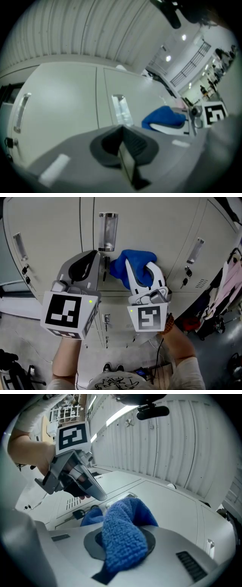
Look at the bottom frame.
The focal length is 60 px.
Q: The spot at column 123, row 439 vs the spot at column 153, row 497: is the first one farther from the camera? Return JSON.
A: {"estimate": true}
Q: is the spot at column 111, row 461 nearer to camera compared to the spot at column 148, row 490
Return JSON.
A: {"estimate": false}
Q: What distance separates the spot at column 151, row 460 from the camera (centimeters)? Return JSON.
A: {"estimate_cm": 109.5}
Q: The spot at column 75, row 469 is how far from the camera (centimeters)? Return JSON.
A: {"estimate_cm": 9.2}
